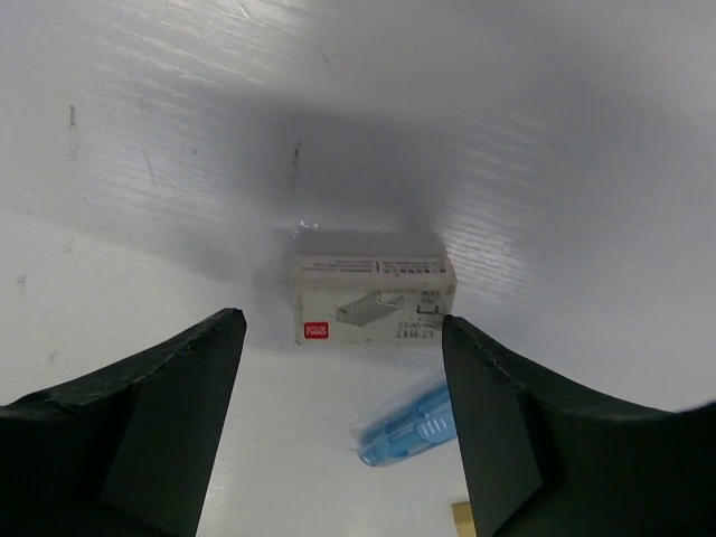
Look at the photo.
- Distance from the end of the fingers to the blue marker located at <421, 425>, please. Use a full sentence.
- The straight-line distance between the gripper tips and the blue marker located at <421, 425> is 7.6 centimeters.
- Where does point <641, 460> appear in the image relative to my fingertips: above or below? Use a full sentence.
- Point <641, 460> appears below the fingertips in the image.
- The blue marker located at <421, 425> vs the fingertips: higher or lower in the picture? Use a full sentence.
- In the picture, the blue marker located at <421, 425> appears lower than the fingertips.
